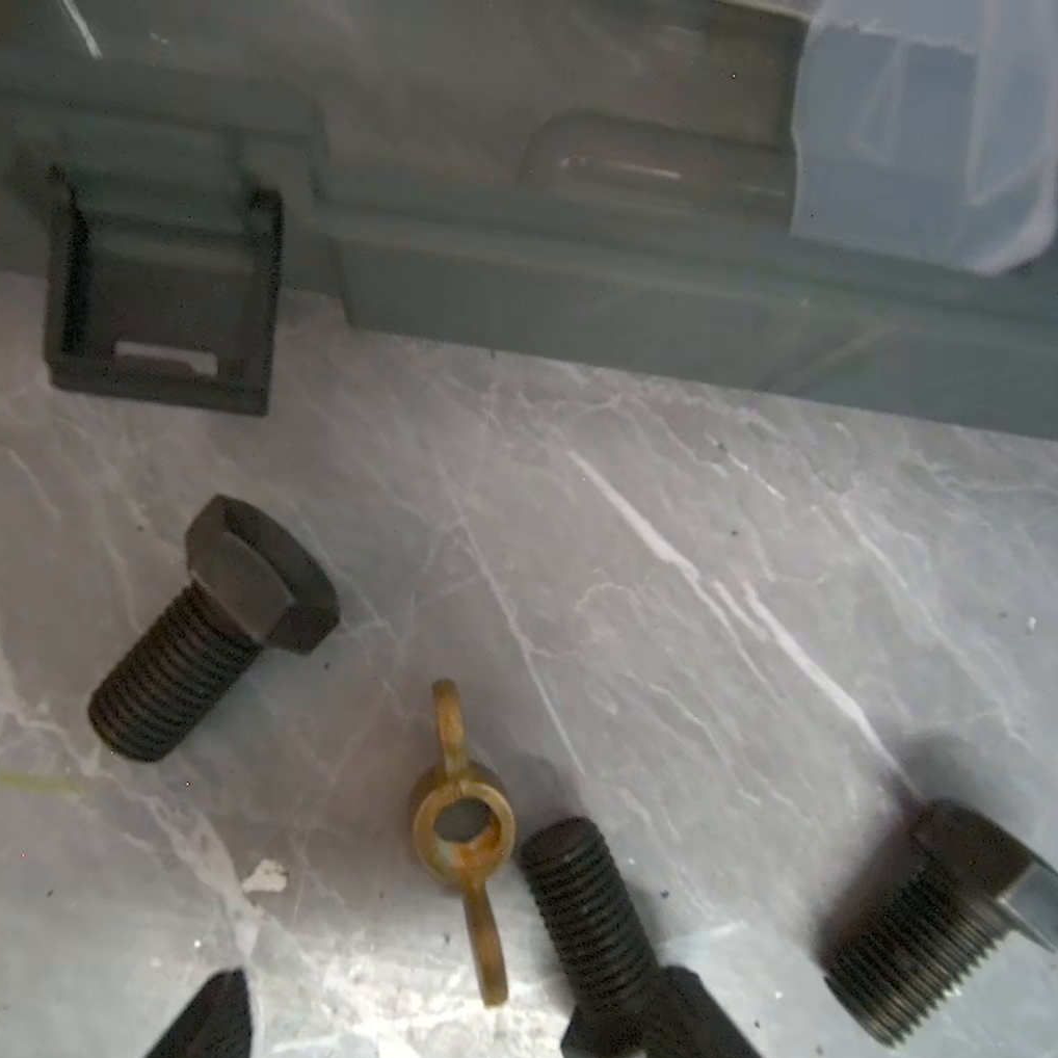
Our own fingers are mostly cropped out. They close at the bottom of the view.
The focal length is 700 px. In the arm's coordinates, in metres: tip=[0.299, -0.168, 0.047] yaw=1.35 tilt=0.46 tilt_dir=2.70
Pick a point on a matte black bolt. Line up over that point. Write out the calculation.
Matte black bolt: at (592, 949)
Where the gripper would land: (425, 901)
Offset right in the image ≈ 0.026 m
Offset up in the image ≈ -0.002 m
Image right, in the arm's axes = (cos(yaw), sin(yaw)) = (cos(1.35), sin(1.35)) = (0.219, 0.976)
Image up, in the arm's axes = (-sin(yaw), cos(yaw)) = (-0.976, 0.219)
Move = offset right · image right + offset up · image up = 0.026 · (0.219, 0.976) + (-0.002) · (-0.976, 0.219) = (0.008, 0.025) m
Target = tip + move = (0.299, -0.168) + (0.008, 0.025) = (0.307, -0.143) m
Distance to move = √(0.008² + 0.025²) = 0.026 m
Lined up to begin with (within 0.02 m)? 0.026 ≥ 0.02, so no
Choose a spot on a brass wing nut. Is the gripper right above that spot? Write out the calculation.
Brass wing nut: at (459, 827)
Where the gripper would land: (425, 901)
Offset right in the image ≈ 0.005 m
Offset up in the image ≈ 0.013 m
Image right, in the arm's axes = (cos(yaw), sin(yaw)) = (cos(1.35), sin(1.35)) = (0.219, 0.976)
Image up, in the arm's axes = (-sin(yaw), cos(yaw)) = (-0.976, 0.219)
Move = offset right · image right + offset up · image up = 0.005 · (0.219, 0.976) + 0.013 · (-0.976, 0.219) = (-0.012, 0.008) m
Target = tip + move = (0.299, -0.168) + (-0.012, 0.008) = (0.287, -0.160) m
Distance to move = √((-0.012)² + 0.008²) = 0.014 m
Lined up (within 0.02 m)? 0.014 < 0.02, so yes
